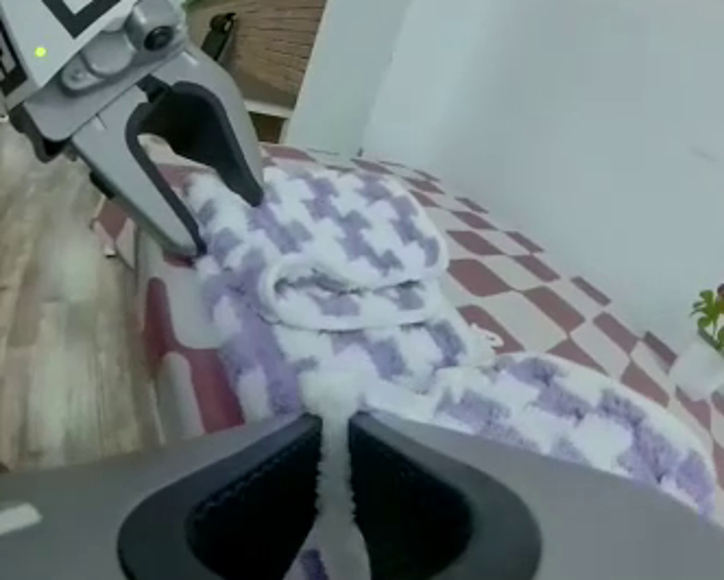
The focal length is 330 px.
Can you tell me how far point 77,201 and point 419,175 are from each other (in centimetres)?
176.0

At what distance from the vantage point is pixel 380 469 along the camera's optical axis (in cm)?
9.1

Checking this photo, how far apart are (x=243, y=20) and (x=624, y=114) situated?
8.250ft

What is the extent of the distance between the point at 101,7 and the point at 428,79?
764mm

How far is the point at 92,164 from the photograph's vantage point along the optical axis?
0.416 ft

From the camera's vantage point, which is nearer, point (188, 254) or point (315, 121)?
point (188, 254)

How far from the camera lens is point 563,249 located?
0.580 metres

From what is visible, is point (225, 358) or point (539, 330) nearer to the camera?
point (225, 358)

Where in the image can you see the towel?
(354, 258)

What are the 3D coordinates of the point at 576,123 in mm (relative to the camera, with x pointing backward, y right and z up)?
(-522, 416, 306)

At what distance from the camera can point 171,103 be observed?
0.166 m

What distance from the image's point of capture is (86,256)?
1.100 meters

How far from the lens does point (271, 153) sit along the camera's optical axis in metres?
0.474

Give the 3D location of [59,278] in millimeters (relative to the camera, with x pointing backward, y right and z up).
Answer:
(-962, -1143, 18)

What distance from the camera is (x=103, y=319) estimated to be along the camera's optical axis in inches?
36.73

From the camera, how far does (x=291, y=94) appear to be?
1.368 metres

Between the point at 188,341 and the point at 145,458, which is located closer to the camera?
the point at 145,458

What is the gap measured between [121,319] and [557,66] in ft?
4.647
